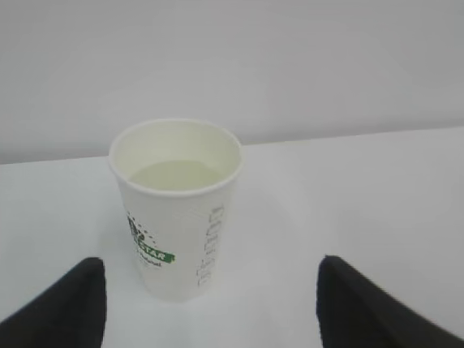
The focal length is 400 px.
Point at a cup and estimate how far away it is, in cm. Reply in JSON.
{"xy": [176, 234], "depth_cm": 24.7}
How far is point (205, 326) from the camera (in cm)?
29.1
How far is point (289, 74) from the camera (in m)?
0.461
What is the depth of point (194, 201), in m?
0.227
